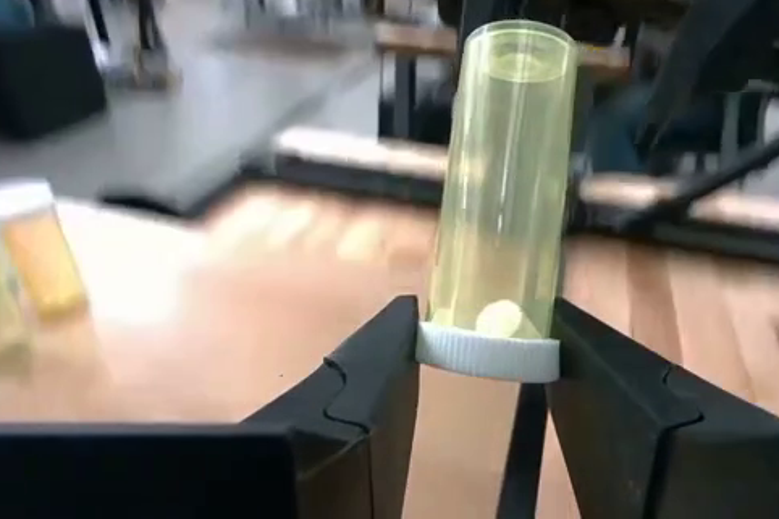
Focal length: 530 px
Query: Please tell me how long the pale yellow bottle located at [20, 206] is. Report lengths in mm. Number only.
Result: 68
